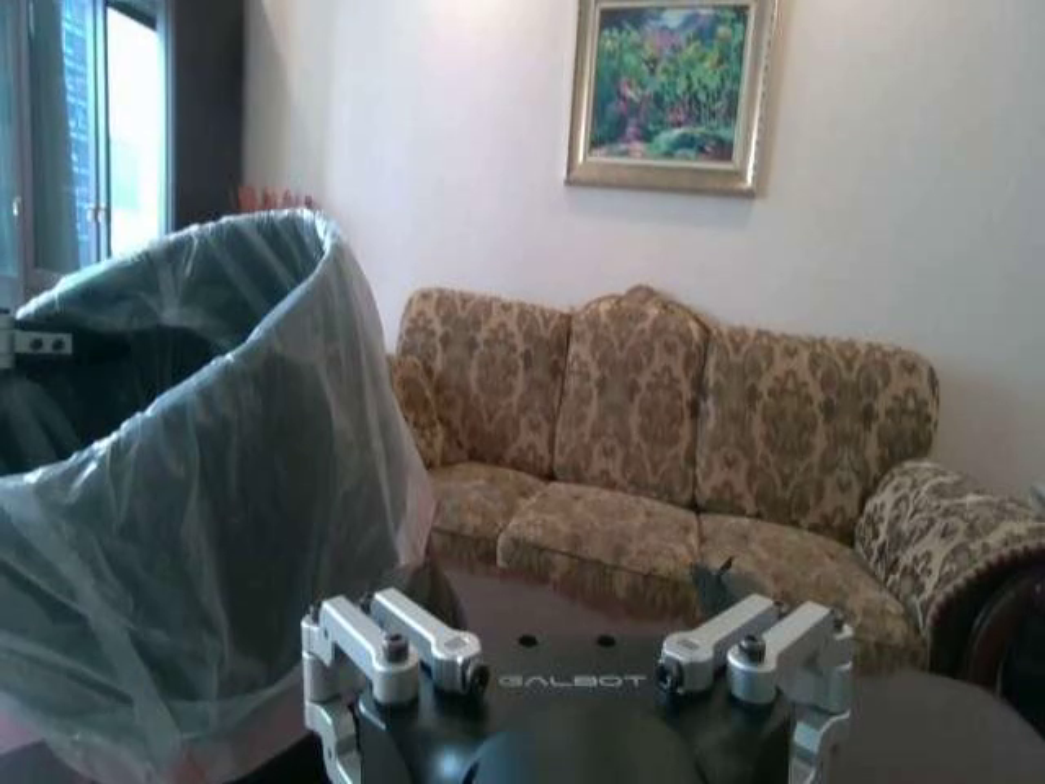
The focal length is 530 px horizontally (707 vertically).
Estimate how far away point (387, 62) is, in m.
2.62
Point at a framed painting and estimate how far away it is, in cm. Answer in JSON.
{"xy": [673, 72], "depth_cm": 223.5}
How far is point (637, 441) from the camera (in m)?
2.03
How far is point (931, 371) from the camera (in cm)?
179.9
